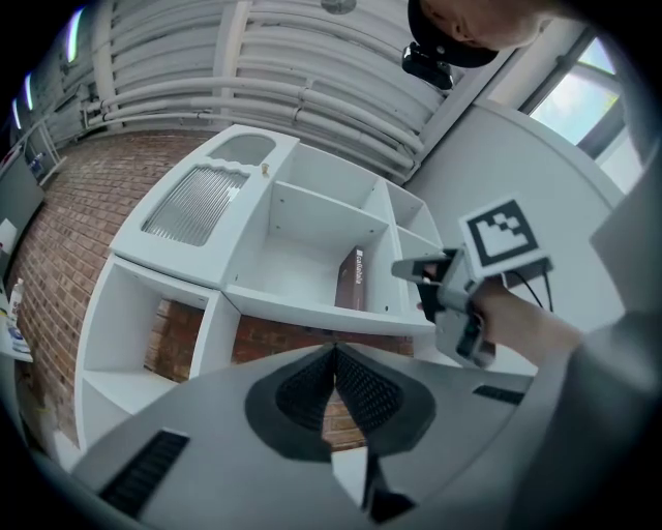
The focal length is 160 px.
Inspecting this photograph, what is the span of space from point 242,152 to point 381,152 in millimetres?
1051

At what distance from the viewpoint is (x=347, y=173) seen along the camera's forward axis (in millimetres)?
646

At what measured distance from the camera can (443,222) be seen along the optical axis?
0.952 metres

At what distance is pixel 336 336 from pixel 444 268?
0.502 meters

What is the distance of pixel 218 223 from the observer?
0.263 metres

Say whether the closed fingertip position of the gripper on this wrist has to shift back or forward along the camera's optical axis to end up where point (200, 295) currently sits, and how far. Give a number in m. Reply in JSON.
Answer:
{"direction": "forward", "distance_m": 0.103}

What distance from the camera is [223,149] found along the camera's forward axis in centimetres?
38.1

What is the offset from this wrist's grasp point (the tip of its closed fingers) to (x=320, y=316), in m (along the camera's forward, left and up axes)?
(0.218, 0.032, -0.057)

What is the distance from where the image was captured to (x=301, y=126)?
95.9 cm

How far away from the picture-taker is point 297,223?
20.64 inches

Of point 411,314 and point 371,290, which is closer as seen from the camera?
point 411,314

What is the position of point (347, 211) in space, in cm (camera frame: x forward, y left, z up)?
(46.9, -4.9, 16.7)

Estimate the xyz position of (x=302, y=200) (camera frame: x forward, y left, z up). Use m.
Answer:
(0.441, 0.086, 0.194)

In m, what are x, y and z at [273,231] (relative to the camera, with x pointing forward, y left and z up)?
(0.564, 0.219, 0.129)

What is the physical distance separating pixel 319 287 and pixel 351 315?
0.278 meters

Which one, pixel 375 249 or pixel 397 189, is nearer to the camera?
pixel 375 249

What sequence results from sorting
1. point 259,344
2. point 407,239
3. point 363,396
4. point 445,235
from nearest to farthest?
point 363,396
point 259,344
point 407,239
point 445,235

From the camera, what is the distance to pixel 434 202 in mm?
1046

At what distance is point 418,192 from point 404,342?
126.7cm

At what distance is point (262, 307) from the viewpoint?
30.9cm

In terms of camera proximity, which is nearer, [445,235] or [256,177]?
[256,177]

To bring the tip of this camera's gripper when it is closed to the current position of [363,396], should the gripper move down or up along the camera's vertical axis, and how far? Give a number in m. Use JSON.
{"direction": "down", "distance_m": 0.023}

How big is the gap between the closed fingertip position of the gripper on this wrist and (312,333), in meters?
0.480

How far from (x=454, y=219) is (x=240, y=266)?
1.201 meters

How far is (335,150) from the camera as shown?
1115 mm

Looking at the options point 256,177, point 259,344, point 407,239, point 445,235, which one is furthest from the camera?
point 445,235

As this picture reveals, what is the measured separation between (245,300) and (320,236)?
370 millimetres
